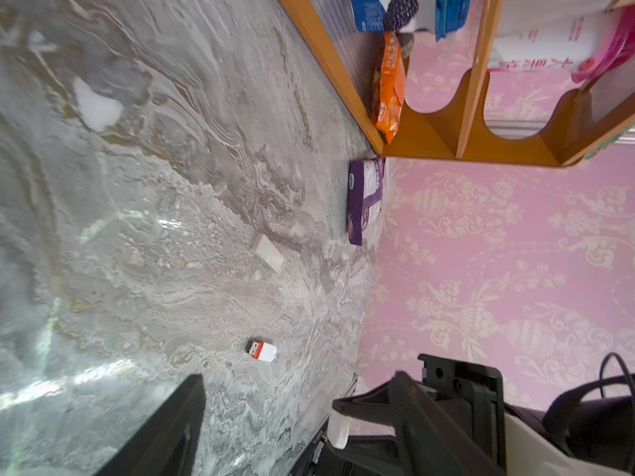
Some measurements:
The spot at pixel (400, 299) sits 818 mm from the camera.
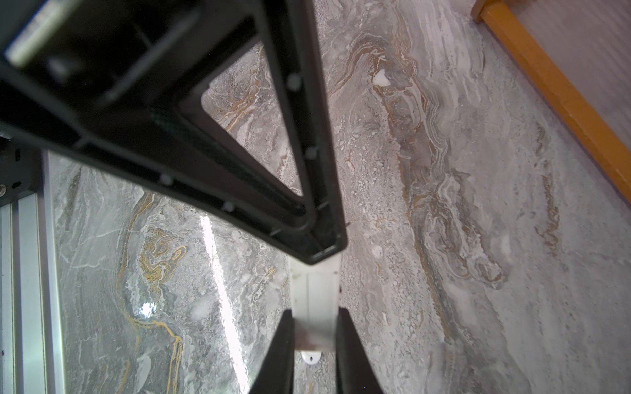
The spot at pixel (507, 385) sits 186 mm from the camera.
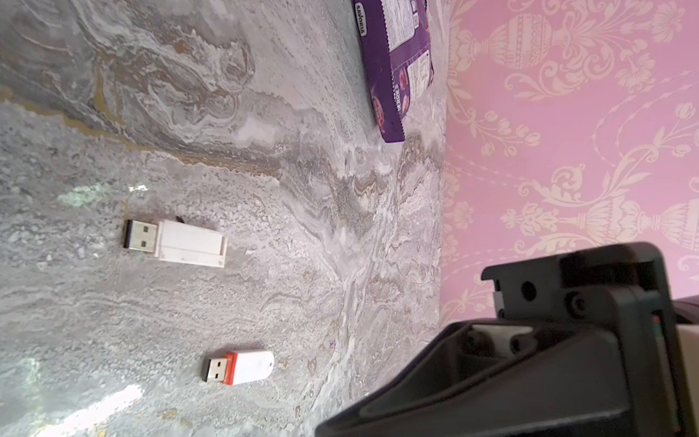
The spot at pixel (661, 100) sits 602 mm from the camera.
